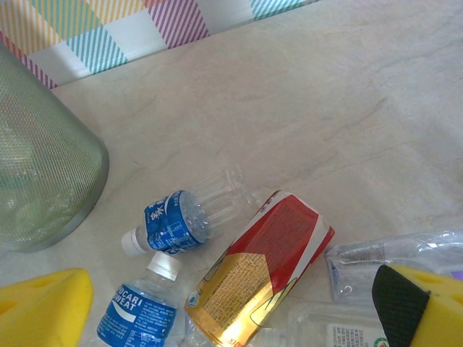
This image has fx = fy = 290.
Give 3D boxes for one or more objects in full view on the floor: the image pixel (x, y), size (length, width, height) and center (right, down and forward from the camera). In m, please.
1. clear plastic bottle: [179, 221]; [0.158, 0.079, 0.064]; [-0.047, 0.043, 0.318] m

